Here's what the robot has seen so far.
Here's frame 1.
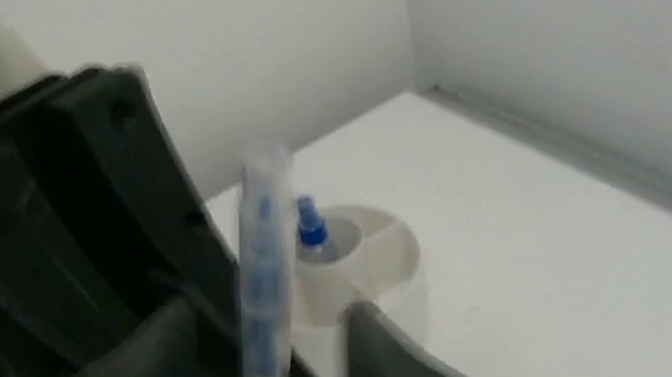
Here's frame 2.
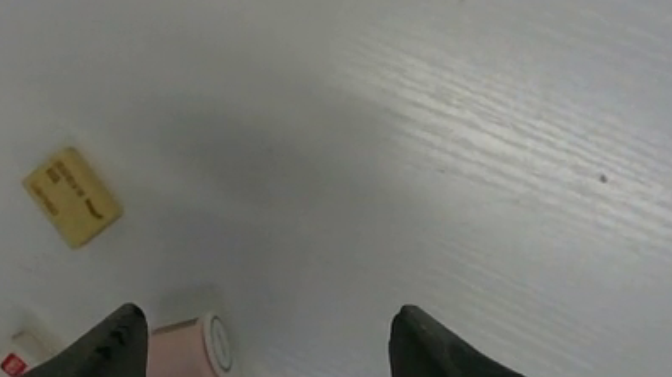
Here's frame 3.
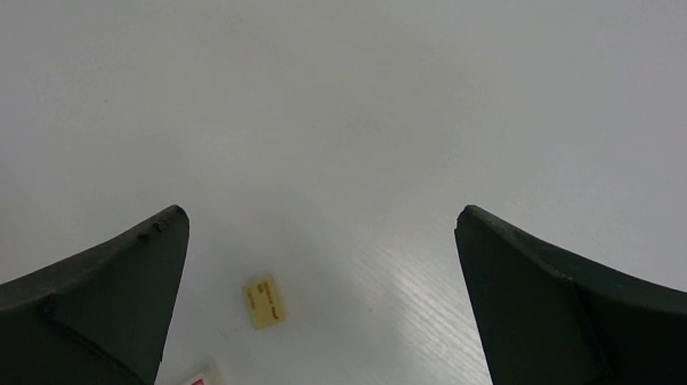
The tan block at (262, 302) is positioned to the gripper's left.
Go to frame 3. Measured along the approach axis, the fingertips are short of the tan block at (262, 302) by 47 millimeters.
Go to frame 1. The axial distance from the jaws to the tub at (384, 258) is 257 millimeters.
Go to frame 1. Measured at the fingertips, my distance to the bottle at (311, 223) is 371 millimeters.
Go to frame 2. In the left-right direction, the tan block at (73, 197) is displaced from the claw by 71 millimeters left.
